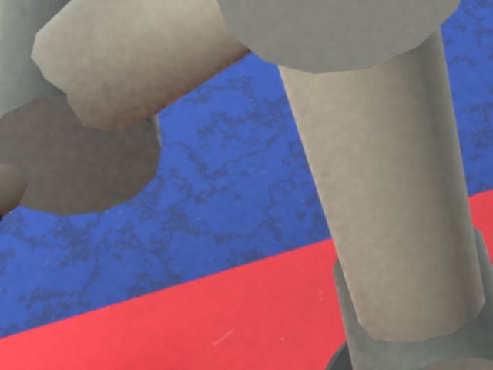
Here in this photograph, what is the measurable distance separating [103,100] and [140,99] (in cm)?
2.1

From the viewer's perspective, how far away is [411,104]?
503mm

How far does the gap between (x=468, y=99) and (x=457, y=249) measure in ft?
5.346

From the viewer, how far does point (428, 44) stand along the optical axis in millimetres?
491

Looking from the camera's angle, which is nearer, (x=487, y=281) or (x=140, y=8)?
(x=140, y=8)

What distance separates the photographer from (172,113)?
2188 mm

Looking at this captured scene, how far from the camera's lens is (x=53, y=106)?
600mm

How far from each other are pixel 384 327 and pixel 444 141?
14.0 centimetres

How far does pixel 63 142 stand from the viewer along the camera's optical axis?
0.620 m

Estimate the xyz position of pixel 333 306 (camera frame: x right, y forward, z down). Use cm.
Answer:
(6.2, 83.8, 8.6)

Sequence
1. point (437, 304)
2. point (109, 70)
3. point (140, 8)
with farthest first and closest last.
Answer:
point (437, 304), point (109, 70), point (140, 8)

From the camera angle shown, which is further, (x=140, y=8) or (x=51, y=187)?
(x=51, y=187)

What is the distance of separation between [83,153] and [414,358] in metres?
0.206

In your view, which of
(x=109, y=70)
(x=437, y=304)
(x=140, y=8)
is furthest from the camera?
(x=437, y=304)

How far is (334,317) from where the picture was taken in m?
0.832

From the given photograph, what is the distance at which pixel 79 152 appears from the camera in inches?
24.70

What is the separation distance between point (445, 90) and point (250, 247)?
1462 millimetres

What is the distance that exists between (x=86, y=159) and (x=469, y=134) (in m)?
1.572

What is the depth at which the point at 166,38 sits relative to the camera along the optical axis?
517 millimetres

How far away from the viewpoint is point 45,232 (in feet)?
6.605

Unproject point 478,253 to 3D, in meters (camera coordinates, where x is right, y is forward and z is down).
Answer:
(0.134, 0.688, 0.040)

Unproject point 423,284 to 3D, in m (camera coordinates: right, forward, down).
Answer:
(0.089, 0.597, 0.050)
